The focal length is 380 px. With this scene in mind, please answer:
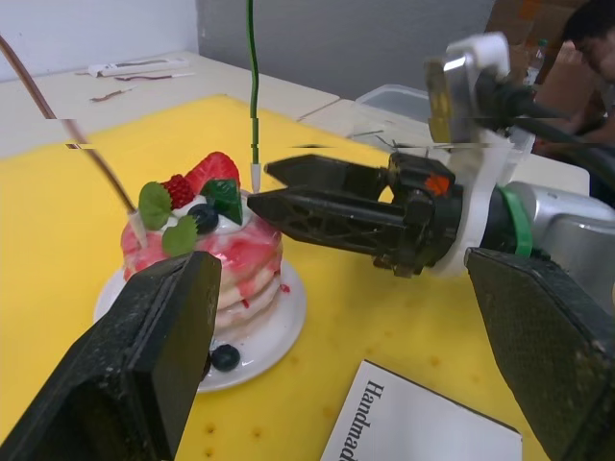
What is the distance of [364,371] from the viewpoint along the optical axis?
0.673ft

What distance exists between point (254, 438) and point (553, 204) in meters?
0.188

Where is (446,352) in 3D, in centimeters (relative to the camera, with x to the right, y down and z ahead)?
(8.1, 7.4, 23.0)

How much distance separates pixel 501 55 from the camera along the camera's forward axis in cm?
16.4

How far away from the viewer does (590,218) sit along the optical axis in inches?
7.68

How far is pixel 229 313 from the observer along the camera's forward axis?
7.64 inches

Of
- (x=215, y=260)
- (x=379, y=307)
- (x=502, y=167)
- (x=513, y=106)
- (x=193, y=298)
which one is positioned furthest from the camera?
(x=379, y=307)

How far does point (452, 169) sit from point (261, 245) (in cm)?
10.6

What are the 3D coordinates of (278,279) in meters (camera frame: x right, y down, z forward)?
(-0.019, 0.028, 0.217)

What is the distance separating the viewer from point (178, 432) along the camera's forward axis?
0.069 metres

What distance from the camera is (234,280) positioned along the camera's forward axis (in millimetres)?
185

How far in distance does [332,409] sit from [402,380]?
1.59 inches

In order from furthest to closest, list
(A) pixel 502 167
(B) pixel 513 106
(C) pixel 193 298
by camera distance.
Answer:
(A) pixel 502 167, (B) pixel 513 106, (C) pixel 193 298

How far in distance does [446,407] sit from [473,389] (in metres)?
0.028

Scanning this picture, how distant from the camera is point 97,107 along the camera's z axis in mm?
515

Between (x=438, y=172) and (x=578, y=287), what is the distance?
0.124 metres

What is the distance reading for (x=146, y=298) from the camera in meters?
0.069

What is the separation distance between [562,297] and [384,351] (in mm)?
170

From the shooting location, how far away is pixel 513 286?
7.9cm

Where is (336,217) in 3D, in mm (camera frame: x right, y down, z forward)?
(11, -6, 171)

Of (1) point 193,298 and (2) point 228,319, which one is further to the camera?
(2) point 228,319

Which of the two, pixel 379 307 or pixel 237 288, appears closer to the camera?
pixel 237 288

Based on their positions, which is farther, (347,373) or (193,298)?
(347,373)
